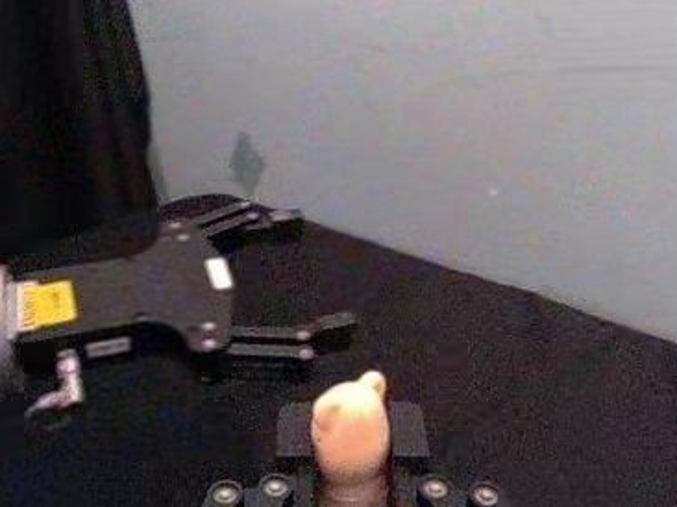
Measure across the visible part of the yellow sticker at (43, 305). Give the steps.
Actual size ~ 2.4 cm
Edges: (19, 307), (75, 304)
Size in pixels = sqrt((75 - 19)**2 + (307 - 304)**2) = 56 px
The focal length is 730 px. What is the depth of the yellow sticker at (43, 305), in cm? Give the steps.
Distance from the camera = focal length * actual size / size in pixels = 730 * 2.4 / 56 = 31.3 cm
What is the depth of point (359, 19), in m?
0.619
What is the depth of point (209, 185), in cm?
89.6
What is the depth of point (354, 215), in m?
0.702
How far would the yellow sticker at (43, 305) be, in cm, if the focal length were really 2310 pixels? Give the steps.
Distance from the camera = focal length * actual size / size in pixels = 2310 * 2.4 / 56 = 99.0 cm
